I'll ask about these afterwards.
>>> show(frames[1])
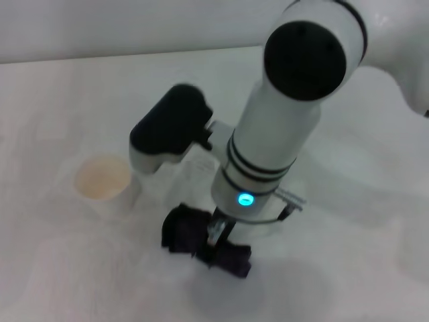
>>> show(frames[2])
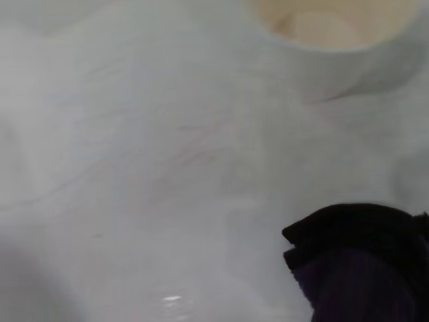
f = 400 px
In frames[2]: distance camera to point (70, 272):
0.24 m
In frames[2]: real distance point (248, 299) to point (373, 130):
0.12 m
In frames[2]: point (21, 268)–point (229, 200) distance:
0.13 m
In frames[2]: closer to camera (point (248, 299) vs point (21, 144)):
point (248, 299)
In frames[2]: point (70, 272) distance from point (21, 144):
0.09 m
